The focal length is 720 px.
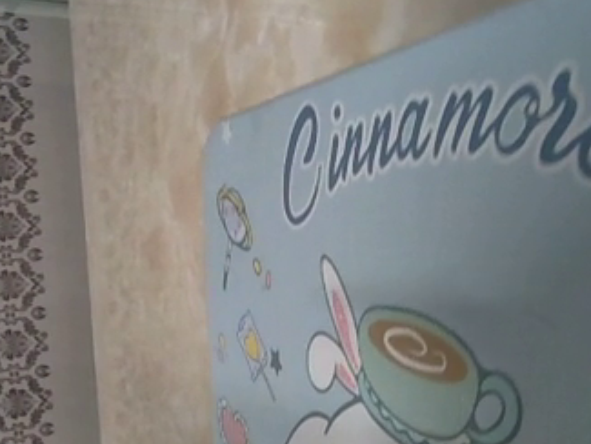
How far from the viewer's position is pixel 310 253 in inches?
5.58

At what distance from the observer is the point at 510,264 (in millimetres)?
95

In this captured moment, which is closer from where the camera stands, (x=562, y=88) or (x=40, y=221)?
(x=562, y=88)

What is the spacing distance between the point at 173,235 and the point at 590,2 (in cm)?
38.3

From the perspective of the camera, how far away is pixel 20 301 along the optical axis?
0.702 meters

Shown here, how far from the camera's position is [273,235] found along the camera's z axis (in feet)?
0.508

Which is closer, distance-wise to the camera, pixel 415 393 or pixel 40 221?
pixel 415 393

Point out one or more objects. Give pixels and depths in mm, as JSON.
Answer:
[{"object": "lid", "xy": [553, 304], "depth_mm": 88}]

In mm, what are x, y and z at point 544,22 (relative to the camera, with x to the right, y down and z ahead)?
(30, -24, 91)

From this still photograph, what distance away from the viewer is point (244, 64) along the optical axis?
1.142ft

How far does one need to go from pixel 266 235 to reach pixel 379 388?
0.163ft

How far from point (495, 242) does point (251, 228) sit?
7.7 cm

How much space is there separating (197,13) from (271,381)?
29.0 centimetres

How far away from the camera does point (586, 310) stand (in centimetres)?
8.4

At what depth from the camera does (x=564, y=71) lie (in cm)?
8.7

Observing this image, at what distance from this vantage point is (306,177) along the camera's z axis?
14.3cm

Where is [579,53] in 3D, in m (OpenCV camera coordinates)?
(0.032, -0.019, 0.086)

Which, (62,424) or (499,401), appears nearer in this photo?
(499,401)
